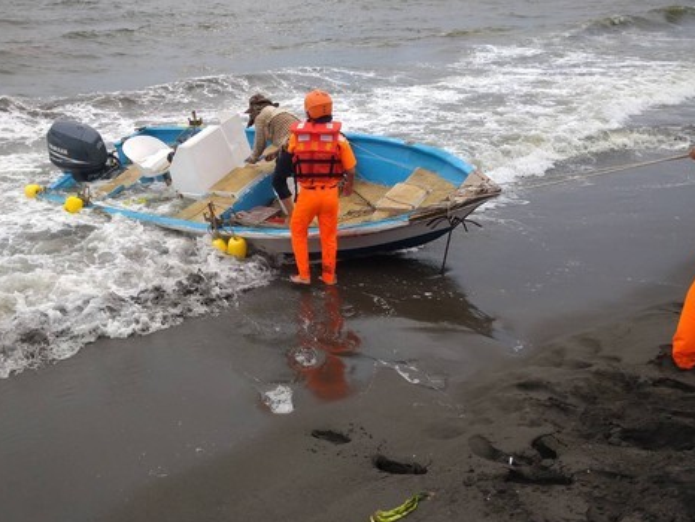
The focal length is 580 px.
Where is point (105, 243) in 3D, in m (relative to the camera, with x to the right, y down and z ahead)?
(-3.03, -0.21, 7.14)

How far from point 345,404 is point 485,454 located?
3.80 ft

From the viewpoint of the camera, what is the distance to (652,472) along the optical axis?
3175 mm

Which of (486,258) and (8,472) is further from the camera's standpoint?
(486,258)

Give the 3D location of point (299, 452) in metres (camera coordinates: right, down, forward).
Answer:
(-0.33, 1.30, 3.91)

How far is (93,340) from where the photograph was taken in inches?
209

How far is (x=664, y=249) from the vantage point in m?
6.84

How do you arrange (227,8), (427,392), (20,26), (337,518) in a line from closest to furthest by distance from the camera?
(337,518), (427,392), (20,26), (227,8)

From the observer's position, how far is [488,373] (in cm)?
473

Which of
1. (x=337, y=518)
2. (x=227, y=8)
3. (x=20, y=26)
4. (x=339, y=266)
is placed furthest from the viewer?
(x=227, y=8)

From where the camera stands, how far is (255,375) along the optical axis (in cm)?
484

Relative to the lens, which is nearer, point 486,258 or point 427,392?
point 427,392

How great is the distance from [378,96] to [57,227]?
9.59 meters

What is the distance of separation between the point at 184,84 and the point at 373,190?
452 inches

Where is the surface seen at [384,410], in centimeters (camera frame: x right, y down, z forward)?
(27, 111, 429)

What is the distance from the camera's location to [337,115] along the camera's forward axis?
43.0 feet

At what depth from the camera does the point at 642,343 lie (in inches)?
193

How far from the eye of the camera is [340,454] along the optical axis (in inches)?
151

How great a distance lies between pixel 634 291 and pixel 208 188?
5121 millimetres

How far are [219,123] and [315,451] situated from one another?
513cm

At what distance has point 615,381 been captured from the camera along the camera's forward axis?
4250mm

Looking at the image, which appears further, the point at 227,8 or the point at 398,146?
the point at 227,8

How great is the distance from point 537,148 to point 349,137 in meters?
4.13
